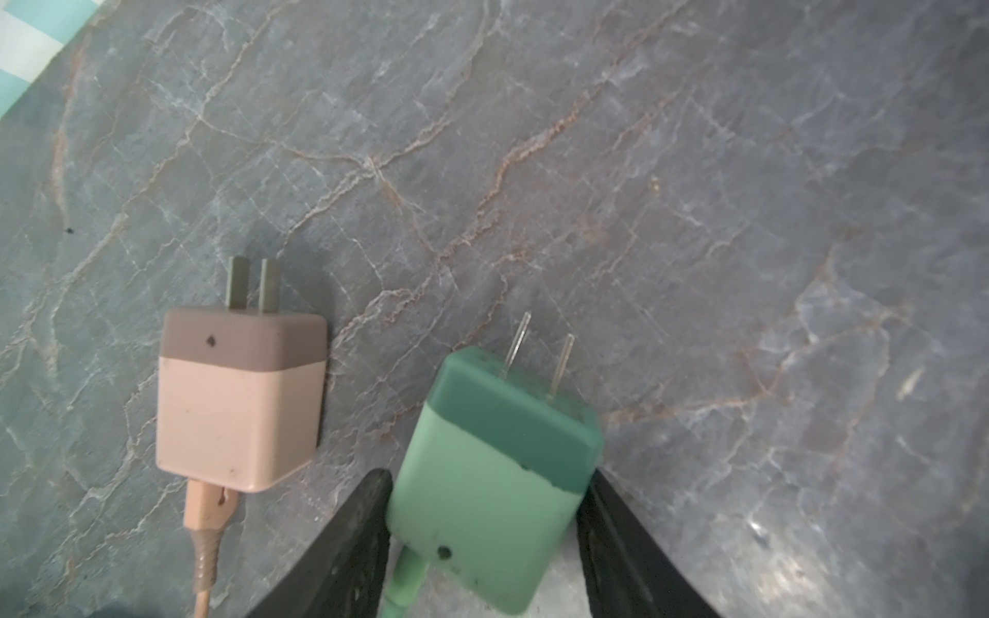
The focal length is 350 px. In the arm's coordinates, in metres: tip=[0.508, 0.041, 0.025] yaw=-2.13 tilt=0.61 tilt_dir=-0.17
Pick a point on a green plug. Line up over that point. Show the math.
Green plug: pixel (497, 444)
Spot straight below the gripper: (482, 493)
Gap right in the picture: about 0.009 m
Gap up in the picture: about 0.017 m
Picture right, in the arm's axes = (cos(yaw), sin(yaw)) = (cos(-2.13), sin(-2.13)) = (-0.531, -0.848)
Picture up, in the arm's axes = (-sin(yaw), cos(yaw)) = (0.848, -0.531)
Move = gap right * picture right + gap up * picture up = 0.009 * (-0.531, -0.848) + 0.017 * (0.848, -0.531) = (0.010, -0.017) m
New position = tip + move = (0.508, 0.041) + (0.010, -0.017) = (0.518, 0.024) m
Length of the move = sqrt(0.010^2 + (-0.017)^2) = 0.01972 m
Lined up already (within 0.02 m)? 0.01972 < 0.02, so yes
